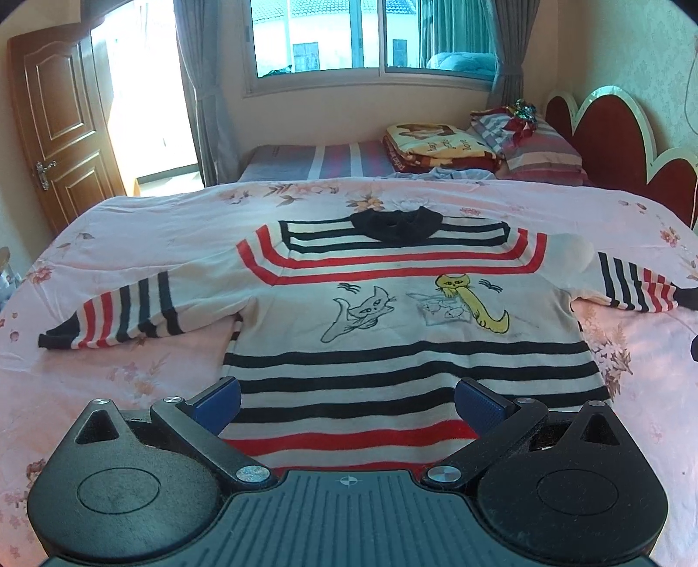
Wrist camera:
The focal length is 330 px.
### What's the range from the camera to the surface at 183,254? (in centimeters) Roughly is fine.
49 centimeters, roughly.

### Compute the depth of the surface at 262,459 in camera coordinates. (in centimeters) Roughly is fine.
25 centimeters from the camera.

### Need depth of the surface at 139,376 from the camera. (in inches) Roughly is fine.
Roughly 12 inches from the viewpoint.

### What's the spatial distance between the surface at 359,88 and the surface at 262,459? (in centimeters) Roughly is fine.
It comes to 197 centimeters.

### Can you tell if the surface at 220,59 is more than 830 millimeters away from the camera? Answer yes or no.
Yes

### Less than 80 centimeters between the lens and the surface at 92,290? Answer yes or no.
Yes

